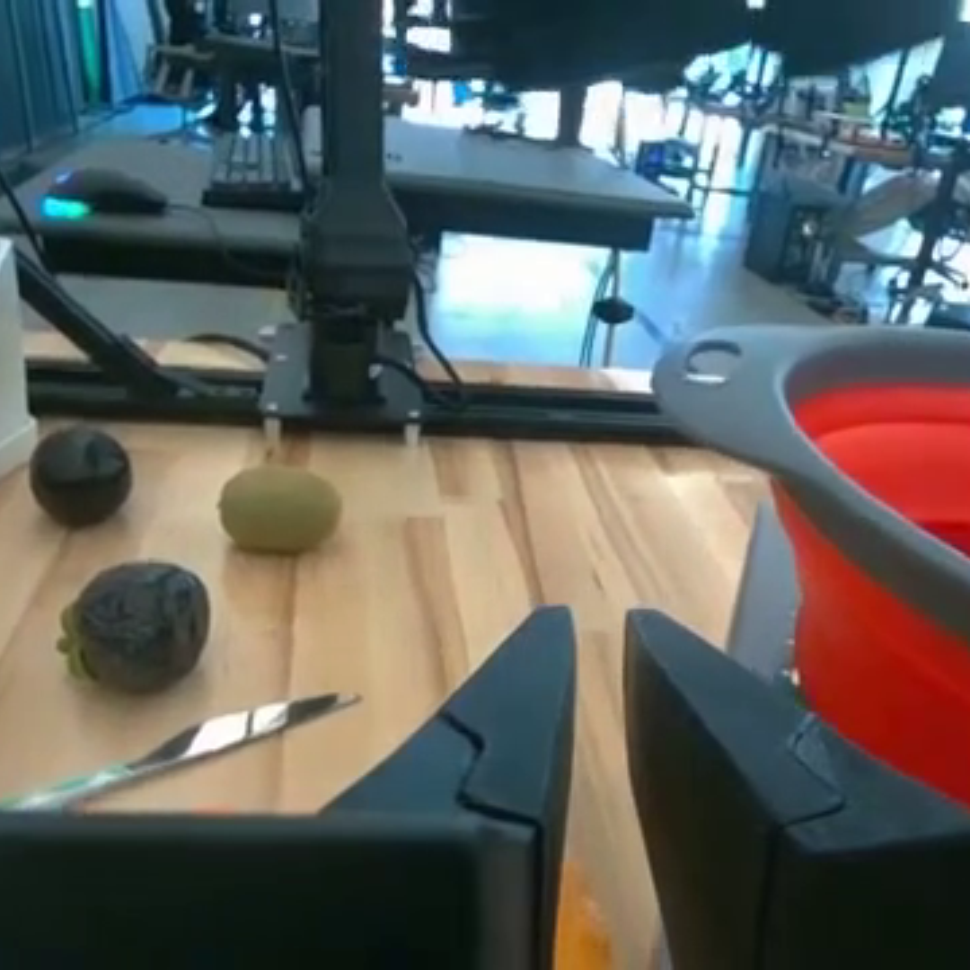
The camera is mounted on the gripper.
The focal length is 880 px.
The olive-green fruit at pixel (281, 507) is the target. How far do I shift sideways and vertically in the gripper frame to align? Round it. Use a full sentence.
To center the olive-green fruit at pixel (281, 507) on the tool axis, the gripper moves 16 cm to the left and 14 cm down.
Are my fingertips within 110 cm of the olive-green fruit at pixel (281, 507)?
Yes
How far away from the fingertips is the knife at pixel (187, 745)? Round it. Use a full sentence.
The Euclidean distance from the gripper fingertips to the knife at pixel (187, 745) is 34 cm.
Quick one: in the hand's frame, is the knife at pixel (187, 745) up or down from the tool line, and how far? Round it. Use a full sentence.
The TCP, moving up or down in the gripper's own frame to center on the knife at pixel (187, 745), needs to go 19 cm down.
